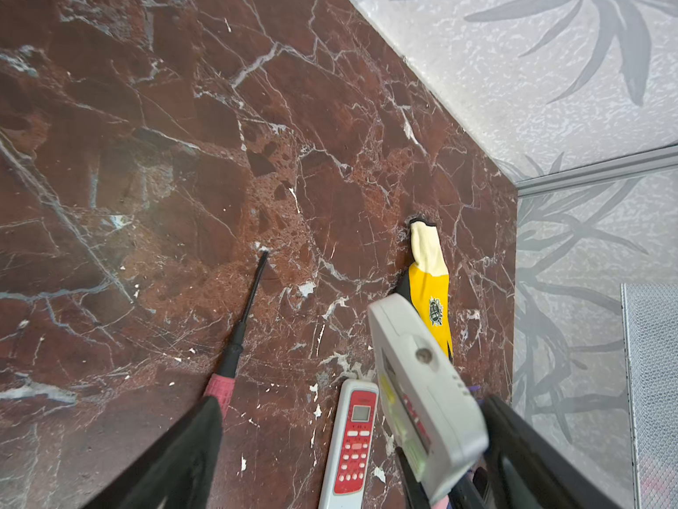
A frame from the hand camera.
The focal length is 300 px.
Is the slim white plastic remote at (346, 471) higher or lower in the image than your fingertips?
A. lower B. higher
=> A.
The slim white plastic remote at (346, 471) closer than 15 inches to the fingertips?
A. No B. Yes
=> B.
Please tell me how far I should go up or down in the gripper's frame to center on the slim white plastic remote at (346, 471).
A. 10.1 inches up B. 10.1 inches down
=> B.
